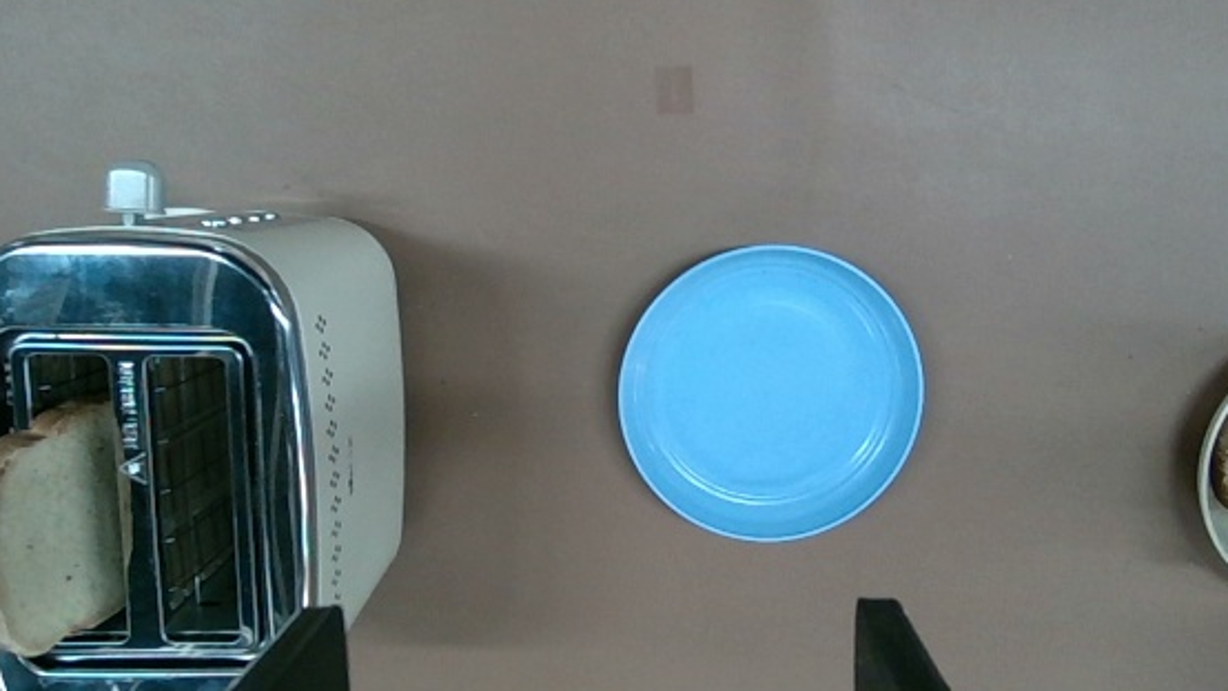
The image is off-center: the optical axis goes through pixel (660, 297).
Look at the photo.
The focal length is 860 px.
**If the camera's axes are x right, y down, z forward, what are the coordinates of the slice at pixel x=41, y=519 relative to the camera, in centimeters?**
(-27.0, 9.7, 37.1)

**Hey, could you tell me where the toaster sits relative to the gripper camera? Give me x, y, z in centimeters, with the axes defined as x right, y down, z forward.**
(-19.0, 1.5, 38.0)

